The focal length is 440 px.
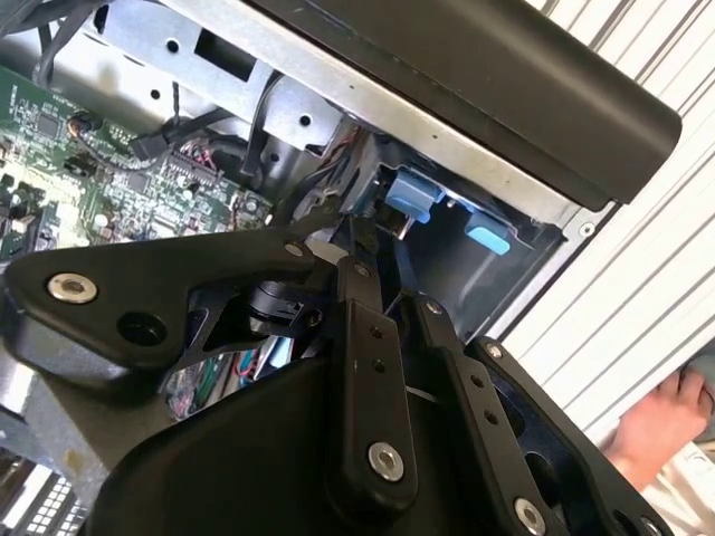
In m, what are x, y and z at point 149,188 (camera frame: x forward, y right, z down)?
(0.291, -0.137, -0.052)

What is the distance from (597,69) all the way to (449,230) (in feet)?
0.401

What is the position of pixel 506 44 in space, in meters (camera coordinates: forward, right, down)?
(0.119, 0.041, -0.061)

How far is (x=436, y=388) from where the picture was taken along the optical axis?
0.309 feet

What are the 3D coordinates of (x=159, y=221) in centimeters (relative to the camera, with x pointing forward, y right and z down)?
(30.3, -13.5, -3.1)

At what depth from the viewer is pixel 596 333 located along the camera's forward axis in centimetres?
37.9

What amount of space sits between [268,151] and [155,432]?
0.251m

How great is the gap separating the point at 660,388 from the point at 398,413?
2.272ft

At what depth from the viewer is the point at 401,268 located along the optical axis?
135 mm

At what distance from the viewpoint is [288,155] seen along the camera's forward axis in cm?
29.4

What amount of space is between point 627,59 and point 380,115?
23.8cm

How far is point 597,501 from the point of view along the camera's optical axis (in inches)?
3.09

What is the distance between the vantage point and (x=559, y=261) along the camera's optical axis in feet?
0.507

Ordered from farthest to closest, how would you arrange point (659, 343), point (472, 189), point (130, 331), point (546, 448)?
point (659, 343) → point (472, 189) → point (546, 448) → point (130, 331)

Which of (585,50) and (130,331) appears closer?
(130,331)

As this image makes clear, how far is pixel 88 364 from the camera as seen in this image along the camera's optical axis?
0.062 m

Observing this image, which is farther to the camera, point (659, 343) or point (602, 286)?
point (659, 343)

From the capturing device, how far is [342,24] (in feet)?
0.379

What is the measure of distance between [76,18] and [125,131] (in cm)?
15.4

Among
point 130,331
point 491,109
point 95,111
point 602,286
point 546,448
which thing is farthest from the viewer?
point 602,286

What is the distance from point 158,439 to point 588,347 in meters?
0.403

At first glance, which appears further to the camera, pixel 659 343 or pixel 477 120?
pixel 659 343

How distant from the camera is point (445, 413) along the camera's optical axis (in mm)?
87
